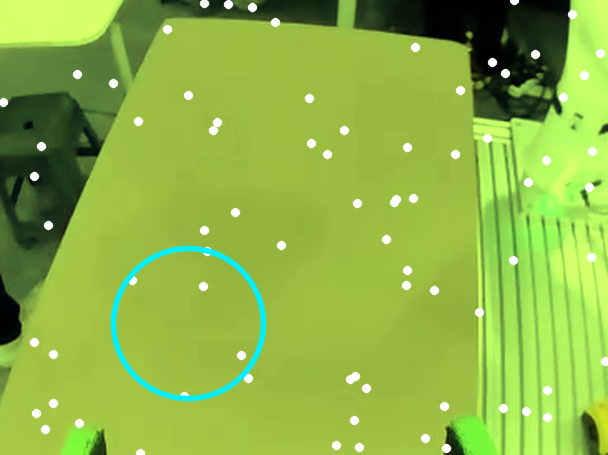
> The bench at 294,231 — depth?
About 848 mm from the camera.
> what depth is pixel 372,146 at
948 mm from the camera.
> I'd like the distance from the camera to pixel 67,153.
Looks like 1634 mm.
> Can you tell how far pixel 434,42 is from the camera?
Around 1106 mm.
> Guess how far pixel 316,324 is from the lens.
Looks like 764 mm.
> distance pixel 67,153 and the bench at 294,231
My estimate is 1053 mm.
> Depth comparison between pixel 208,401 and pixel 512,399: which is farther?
I think pixel 512,399.
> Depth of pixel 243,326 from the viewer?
760 mm or so.
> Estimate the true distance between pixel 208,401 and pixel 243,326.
I'd say 109 mm.
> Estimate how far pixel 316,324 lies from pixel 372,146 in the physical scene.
About 325 mm.
